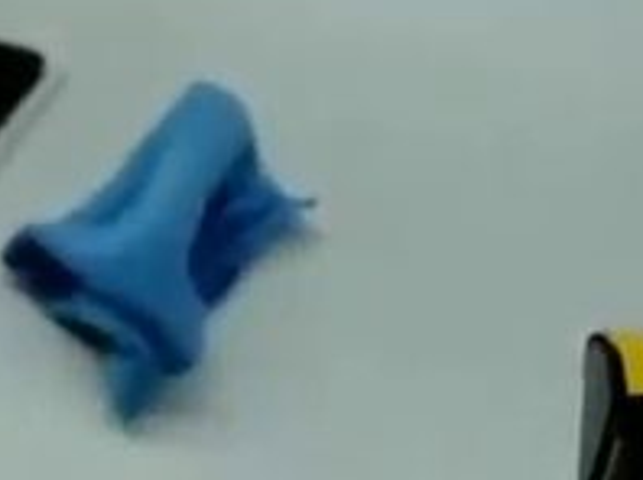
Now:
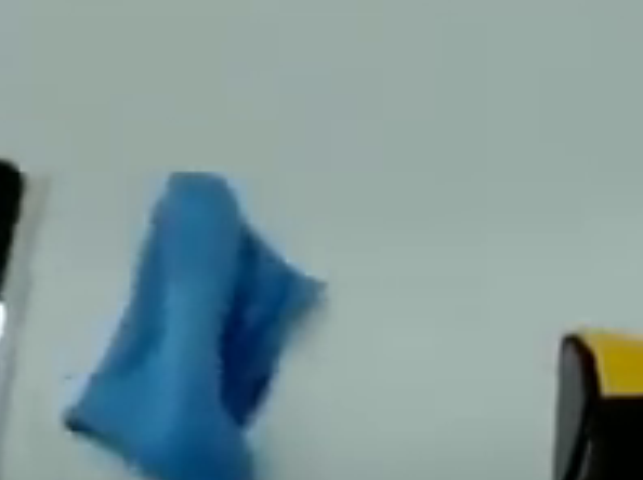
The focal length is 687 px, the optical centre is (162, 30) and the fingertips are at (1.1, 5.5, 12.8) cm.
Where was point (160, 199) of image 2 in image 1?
[174, 104]
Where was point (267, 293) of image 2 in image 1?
[257, 195]
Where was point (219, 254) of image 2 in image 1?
[225, 138]
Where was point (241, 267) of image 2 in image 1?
[236, 168]
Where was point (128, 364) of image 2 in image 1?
[101, 215]
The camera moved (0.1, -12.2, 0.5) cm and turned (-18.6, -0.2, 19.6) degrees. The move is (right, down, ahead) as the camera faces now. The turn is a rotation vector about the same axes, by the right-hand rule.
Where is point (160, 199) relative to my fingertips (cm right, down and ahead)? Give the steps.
Same point in image 1: (174, 104)
Lens distortion: small
Without the rotation = (174, 104) rotated by (18.6, 0.2, -19.6) degrees = (163, -126)
Shift in y = -126 − 199 = -325 px
Pixels from centre = -126 − 30 = -156 px
Depth = (focal length × move down − pixels from centre × move ahead) ÷ shift = (687 × (-12.2) − (-156) × 0.5) ÷ (-325) = (-8381.4 − (-78)) ÷ (-325) = -8303.4 ÷ (-325) = 25.5 cm
Right of the camera = (x − centre x) × depth ÷ focal length = (160 − 162) × 25.5 ÷ 687 = -0.1 cm
Down from the camera = (y − centre y) × depth ÷ focal length = (199 − 30) × 25.5 ÷ 687 = 6.3 cm
Offset = (right, down, depth) − fingertips = (-0.1, 6.3, 25.5) − (1.1, 5.5, 12.8) = (-1.2, 0.8, 12.7) cm
Between the fingers? no
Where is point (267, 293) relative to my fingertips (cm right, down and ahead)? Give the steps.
Same point in image 1: (257, 195)
Lens distortion: large, but it has little effect on this depth
Without the rotation = (257, 195) rotated by (18.6, 0.2, -19.6) degrees = (269, -68)
Shift in y = -68 − 293 = -361 px
Pixels from centre = -68 − 30 = -98 px
Depth = (focal length × move down − pixels from centre × move ahead) ÷ shift = (687 × (-12.2) − (-98) × 0.5) ÷ (-361) = (-8381.4 − (-49)) ÷ (-361) = -8332.4 ÷ (-361) = 23.1 cm
Right of the camera ≈ 3.8 cm
Down from the camera ≈ 9.4 cm
Offset = (right, down, depth) − fingertips = (3.8, 9.4, 23.1) − (1.1, 5.5, 12.8) = (2.7, 3.9, 10.3) cm
Between the fingers? no
